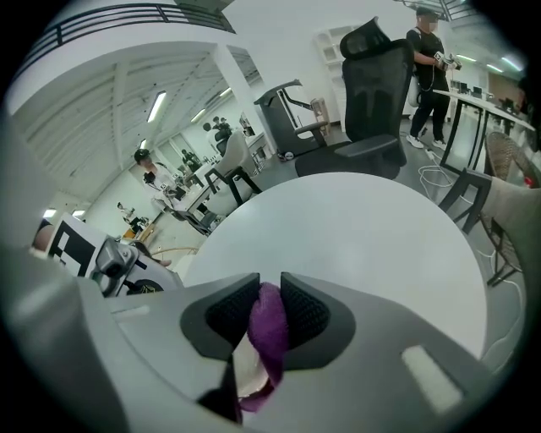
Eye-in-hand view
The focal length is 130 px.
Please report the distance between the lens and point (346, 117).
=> about 69.1cm
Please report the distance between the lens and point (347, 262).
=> about 14.4cm
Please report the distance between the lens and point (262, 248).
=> about 22.3cm
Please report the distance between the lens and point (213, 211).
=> about 92.5cm
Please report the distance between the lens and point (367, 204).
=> about 17.7cm
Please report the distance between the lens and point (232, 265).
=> about 22.6cm
